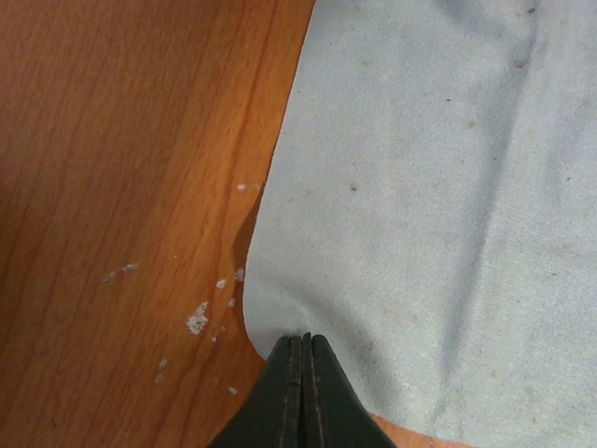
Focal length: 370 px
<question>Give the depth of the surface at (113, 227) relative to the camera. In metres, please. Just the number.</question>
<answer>0.102</answer>
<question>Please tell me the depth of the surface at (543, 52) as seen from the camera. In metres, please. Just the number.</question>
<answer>0.103</answer>
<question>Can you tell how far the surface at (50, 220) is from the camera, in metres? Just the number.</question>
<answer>0.103</answer>
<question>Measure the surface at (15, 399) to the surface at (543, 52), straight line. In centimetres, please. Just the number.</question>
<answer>17.7</answer>
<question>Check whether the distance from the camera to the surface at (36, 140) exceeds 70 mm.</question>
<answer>yes</answer>
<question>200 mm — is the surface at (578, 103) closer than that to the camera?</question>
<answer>yes</answer>
